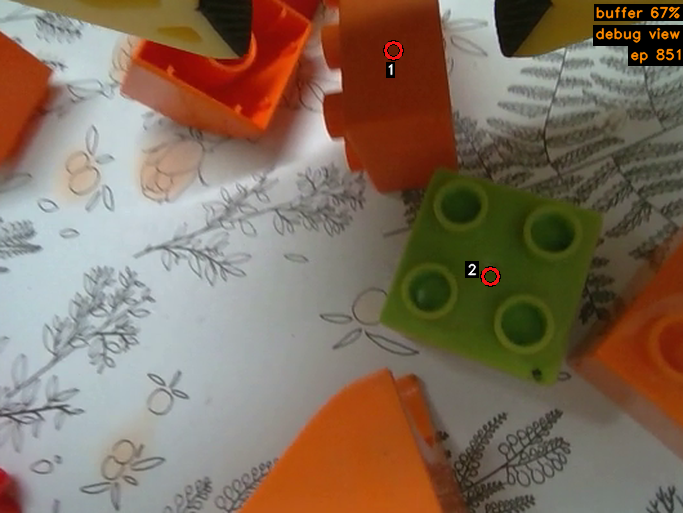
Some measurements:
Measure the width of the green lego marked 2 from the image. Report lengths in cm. Something like 3.1 centimetres.
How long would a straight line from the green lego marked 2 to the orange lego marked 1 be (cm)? Roughly 4.4 centimetres.
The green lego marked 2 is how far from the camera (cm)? Looks like 8.6 centimetres.
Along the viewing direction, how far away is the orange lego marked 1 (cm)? The depth is 9.1 centimetres.
